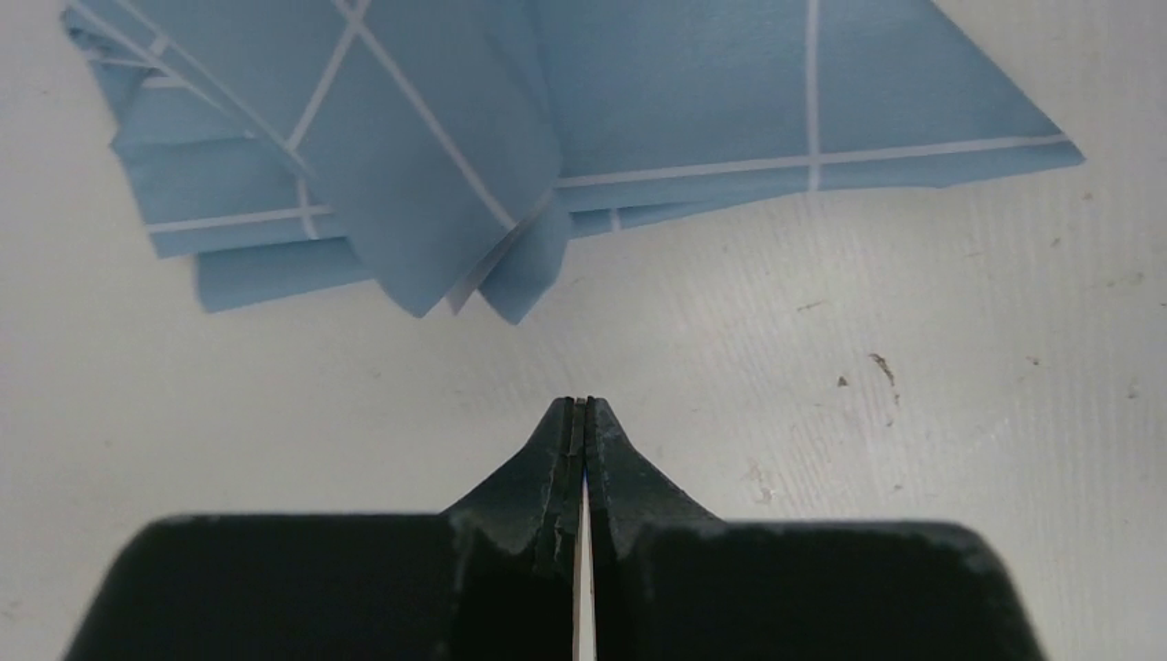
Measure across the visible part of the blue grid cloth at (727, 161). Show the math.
True span ~ 33.6 cm
Edge pixels: (121, 161), (1080, 161)
Span in the image = 1080 - 121 = 959 px
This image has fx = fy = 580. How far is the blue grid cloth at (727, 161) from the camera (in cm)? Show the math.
Depth = focal length * true span / span in the image = 580 * 33.6 / 959 = 20.3 cm
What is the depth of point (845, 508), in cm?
25.9
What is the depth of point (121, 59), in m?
0.187
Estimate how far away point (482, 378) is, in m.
0.233
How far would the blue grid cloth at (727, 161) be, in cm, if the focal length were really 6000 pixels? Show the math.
Depth = focal length * true span / span in the image = 6000 * 33.6 / 959 = 210.2 cm
